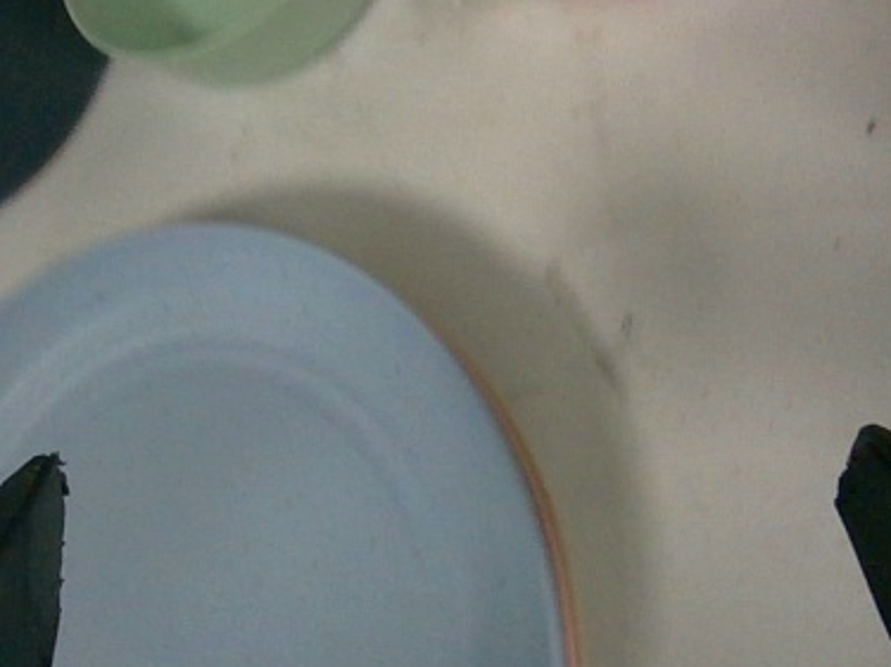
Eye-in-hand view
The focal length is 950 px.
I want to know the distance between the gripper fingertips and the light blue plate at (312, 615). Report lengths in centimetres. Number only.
17.2
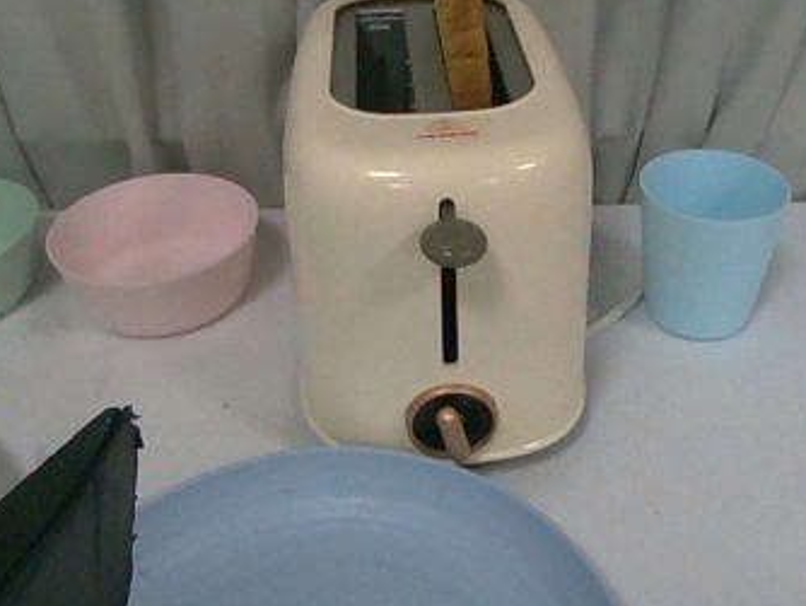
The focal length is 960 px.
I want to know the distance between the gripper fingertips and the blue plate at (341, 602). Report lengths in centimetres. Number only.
30.6
